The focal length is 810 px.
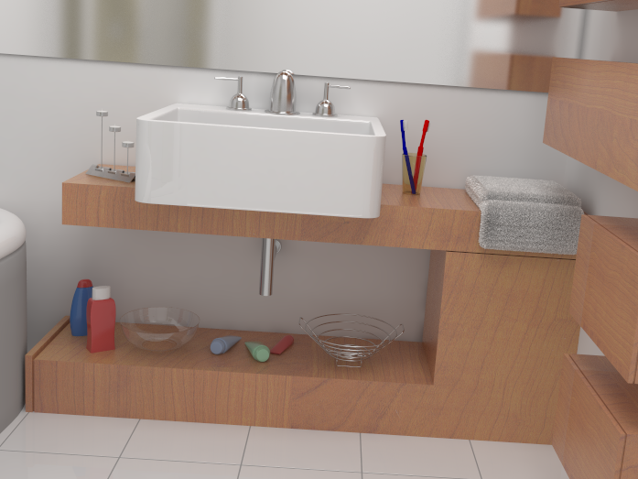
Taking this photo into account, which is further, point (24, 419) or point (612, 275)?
point (24, 419)

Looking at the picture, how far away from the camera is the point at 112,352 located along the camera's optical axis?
255cm

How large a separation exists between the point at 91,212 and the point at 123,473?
724 millimetres

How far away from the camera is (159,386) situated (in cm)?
247

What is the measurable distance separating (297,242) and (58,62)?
0.96 metres

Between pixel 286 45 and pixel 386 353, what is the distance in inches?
41.2

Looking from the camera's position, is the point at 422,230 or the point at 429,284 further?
the point at 429,284

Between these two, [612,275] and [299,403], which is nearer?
[612,275]

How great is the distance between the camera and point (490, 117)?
2.60 m

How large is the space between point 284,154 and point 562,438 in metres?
0.98

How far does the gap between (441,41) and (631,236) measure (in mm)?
1077

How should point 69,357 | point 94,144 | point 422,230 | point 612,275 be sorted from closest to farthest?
point 612,275
point 422,230
point 69,357
point 94,144

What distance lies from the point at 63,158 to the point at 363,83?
39.8 inches

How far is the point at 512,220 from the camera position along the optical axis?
2279mm

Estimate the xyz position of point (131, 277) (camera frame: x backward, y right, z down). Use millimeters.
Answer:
(-2766, -630, 125)

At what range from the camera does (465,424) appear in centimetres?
247

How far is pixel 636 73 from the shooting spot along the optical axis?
5.25 ft

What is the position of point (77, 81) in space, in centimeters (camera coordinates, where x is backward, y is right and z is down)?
(-261, -77, -51)

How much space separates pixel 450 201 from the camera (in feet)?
7.95

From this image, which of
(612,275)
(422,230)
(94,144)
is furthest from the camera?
(94,144)

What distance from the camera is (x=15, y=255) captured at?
235 centimetres

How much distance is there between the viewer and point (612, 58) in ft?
7.31

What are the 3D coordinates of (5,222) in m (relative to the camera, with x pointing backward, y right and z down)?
(-2.42, -0.92, -0.05)
